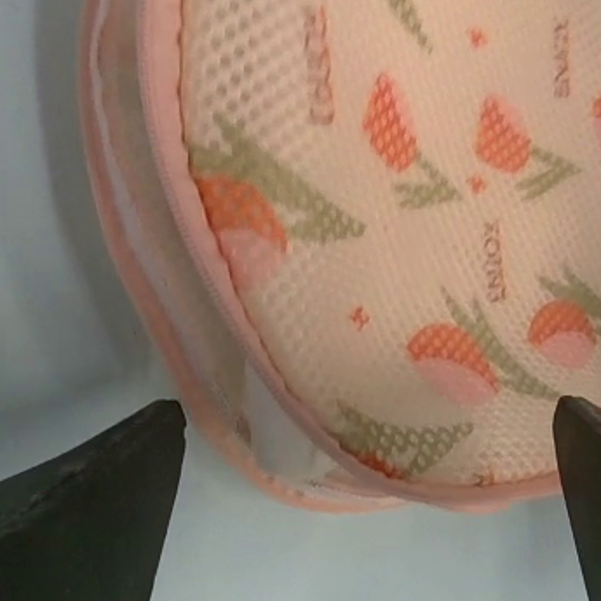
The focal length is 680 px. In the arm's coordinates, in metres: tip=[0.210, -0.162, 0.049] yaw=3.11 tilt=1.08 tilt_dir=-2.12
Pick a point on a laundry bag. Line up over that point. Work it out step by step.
Laundry bag: pixel (422, 197)
Spot straight below the gripper: (366, 413)
Offset right in the picture ≈ 0.015 m
Offset up in the picture ≈ 0.049 m
Picture right, in the arm's axes = (cos(yaw), sin(yaw)) = (cos(3.11), sin(3.11)) = (-1.000, 0.032)
Picture up, in the arm's axes = (-sin(yaw), cos(yaw)) = (-0.032, -1.000)
Move = offset right · picture right + offset up · picture up = 0.015 · (-1.000, 0.032) + 0.049 · (-0.032, -1.000) = (-0.017, -0.049) m
New position = tip + move = (0.210, -0.162) + (-0.017, -0.049) = (0.193, -0.211) m
Length of the move = √((-0.017)² + (-0.049)²) = 0.052 m
Lined up before moving (within 0.02 m)? 0.052 ≥ 0.02, so no
